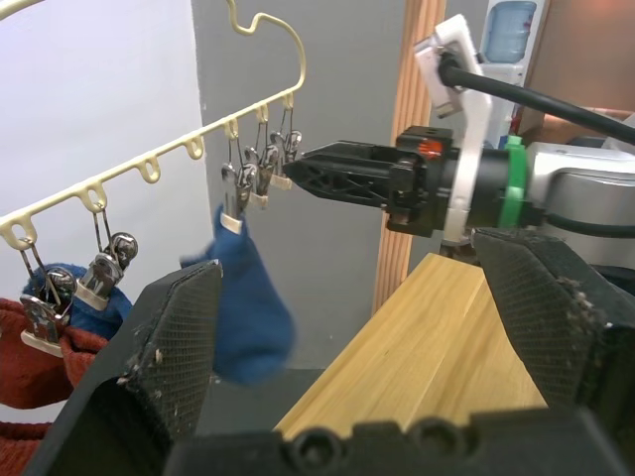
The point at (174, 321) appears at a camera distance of 75 millimeters.
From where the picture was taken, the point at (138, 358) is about 64 millimeters away.
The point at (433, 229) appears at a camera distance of 230 millimeters.
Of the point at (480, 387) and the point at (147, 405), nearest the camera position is the point at (147, 405).
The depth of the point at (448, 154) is 222 millimeters.
